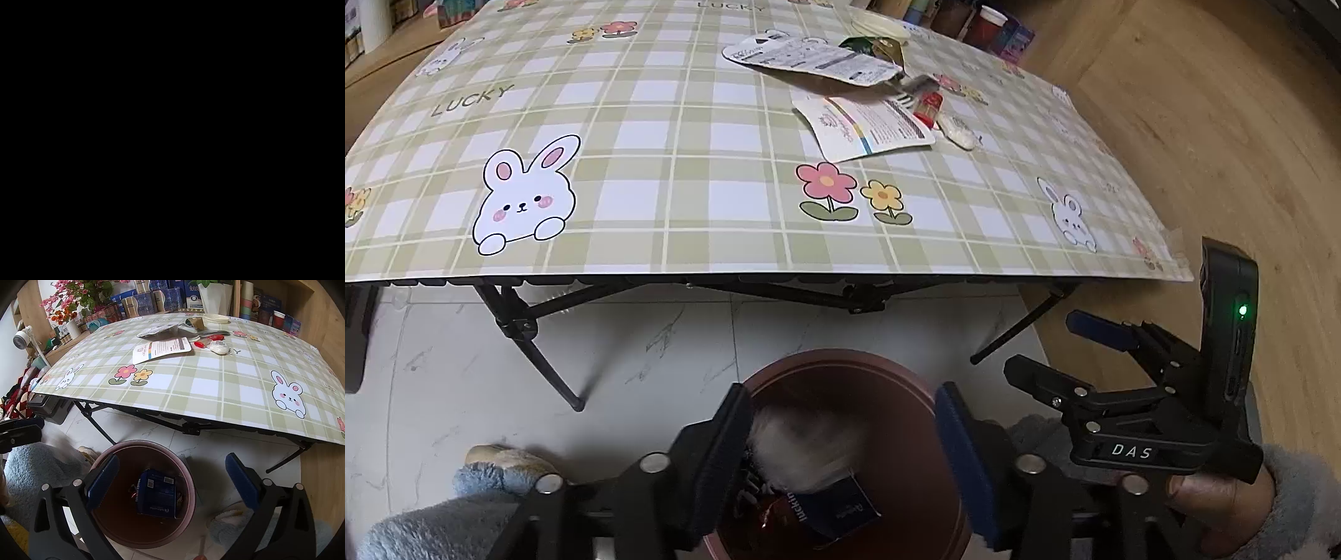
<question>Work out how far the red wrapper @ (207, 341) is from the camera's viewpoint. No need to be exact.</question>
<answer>Depth: 23 cm.</answer>
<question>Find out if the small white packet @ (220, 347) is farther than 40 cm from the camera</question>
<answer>no</answer>
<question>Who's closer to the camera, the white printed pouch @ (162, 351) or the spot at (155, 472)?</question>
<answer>The white printed pouch @ (162, 351), it seems.</answer>
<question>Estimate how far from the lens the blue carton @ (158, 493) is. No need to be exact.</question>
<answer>37 cm from the camera.</answer>
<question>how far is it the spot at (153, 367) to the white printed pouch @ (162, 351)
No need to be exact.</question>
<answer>About 4 cm apart.</answer>
